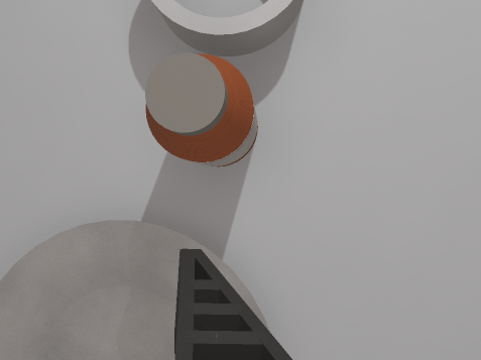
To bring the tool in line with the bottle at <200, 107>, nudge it right.
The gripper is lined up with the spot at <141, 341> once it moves 0 centimeters right and 15 centimeters down.
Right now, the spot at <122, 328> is 19 centimeters from the gripper tips.
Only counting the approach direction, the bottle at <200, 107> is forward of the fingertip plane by 6 centimeters.
